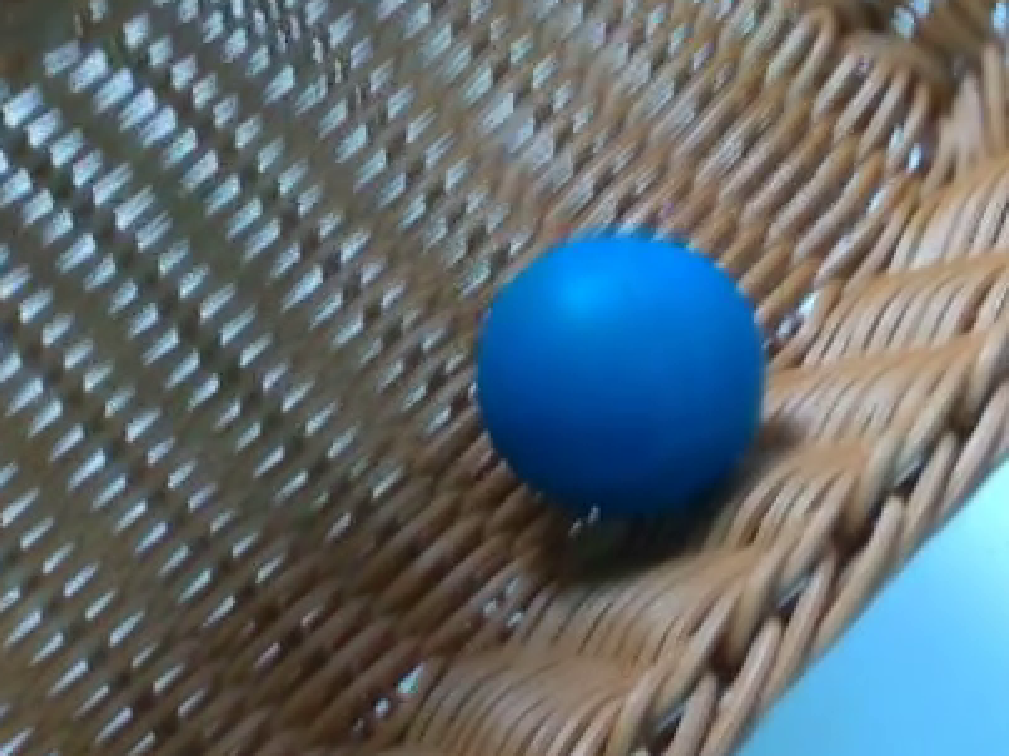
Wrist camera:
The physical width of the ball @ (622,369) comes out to 5cm.
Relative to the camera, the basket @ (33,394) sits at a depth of 27cm.
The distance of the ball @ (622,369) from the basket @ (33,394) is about 10cm.
